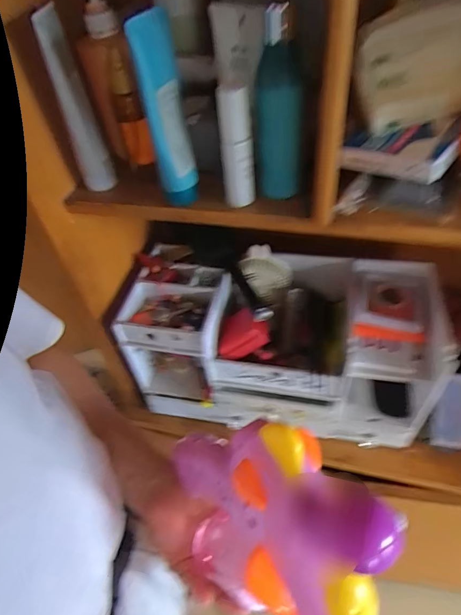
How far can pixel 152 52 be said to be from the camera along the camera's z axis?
34.4 cm

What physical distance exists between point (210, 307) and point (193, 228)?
21.4 cm

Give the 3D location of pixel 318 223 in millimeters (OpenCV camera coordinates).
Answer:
(90, -87, 408)

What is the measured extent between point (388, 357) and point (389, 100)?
316mm

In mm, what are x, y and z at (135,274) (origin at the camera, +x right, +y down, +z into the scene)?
(-152, -52, 637)

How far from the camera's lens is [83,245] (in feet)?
1.696

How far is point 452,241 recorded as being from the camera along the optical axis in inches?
15.18

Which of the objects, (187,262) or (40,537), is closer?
(40,537)

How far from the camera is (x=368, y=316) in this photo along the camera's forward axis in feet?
1.862

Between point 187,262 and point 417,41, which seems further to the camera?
point 187,262

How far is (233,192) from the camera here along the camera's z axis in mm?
437

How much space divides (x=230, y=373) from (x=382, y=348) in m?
0.219

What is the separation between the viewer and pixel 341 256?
60.8 cm

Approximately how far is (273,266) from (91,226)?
267 millimetres

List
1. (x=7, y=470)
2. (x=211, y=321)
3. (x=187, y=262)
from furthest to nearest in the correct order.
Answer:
(x=187, y=262) > (x=211, y=321) > (x=7, y=470)

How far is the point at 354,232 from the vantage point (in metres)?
0.408

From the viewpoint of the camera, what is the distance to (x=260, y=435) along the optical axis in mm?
240

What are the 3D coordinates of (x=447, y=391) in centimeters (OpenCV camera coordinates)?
(34.8, 13.4, 63.4)

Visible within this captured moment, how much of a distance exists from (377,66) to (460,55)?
0.076 meters

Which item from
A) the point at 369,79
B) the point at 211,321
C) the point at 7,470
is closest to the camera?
the point at 7,470

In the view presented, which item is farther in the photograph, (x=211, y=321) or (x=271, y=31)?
(x=211, y=321)

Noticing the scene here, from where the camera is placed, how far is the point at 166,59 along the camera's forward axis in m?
0.361

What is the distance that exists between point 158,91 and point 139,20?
54 mm
